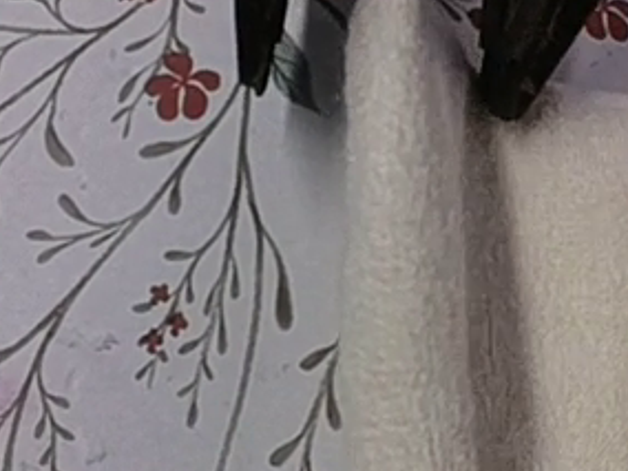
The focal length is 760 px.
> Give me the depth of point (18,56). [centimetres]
15.1 cm.
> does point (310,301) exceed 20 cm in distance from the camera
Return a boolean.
False
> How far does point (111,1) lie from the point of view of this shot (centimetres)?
15.6 cm.
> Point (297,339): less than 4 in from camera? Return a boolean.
False
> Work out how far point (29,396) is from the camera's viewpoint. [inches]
5.1 in.
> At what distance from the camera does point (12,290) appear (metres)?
0.135 m.
